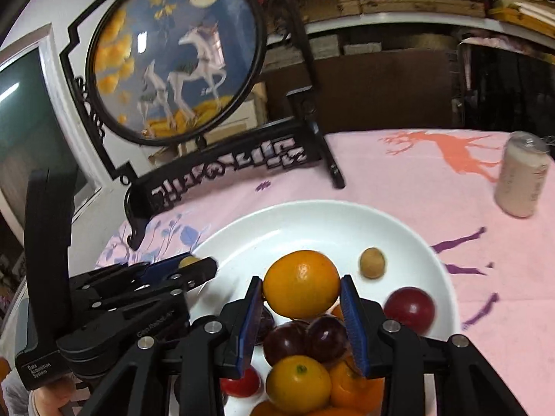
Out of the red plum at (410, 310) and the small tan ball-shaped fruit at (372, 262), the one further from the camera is the small tan ball-shaped fruit.
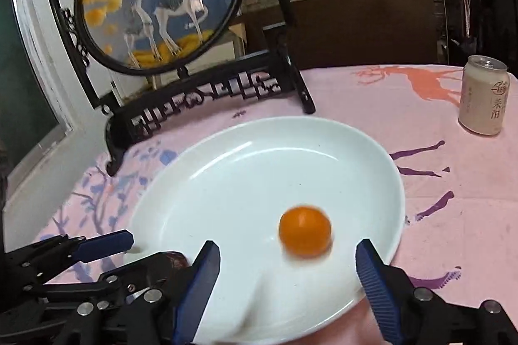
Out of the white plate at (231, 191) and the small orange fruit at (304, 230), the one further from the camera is the white plate.
